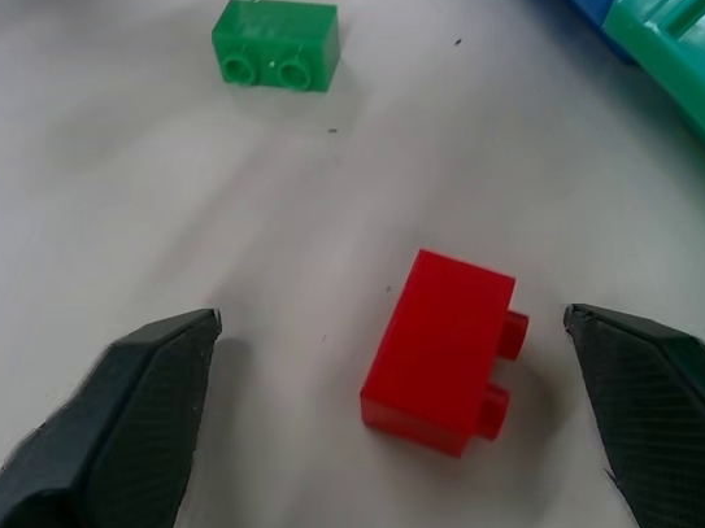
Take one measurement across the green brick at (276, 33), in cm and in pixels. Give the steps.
Actual size ≈ 2.2 cm
Edge pixels: (272, 85), (279, 1)
Size in the image = √((279 - 272)² + (85 - 1)²) = 84 px
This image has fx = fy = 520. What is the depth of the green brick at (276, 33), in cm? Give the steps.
Depth = focal length · actual size / size in the image = 520 · 2.2 / 84 = 13.6 cm
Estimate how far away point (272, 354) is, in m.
0.11
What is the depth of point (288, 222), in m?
0.13
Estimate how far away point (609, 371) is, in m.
0.08
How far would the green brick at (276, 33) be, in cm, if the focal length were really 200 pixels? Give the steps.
Depth = focal length · actual size / size in the image = 200 · 2.2 / 84 = 5.2 cm
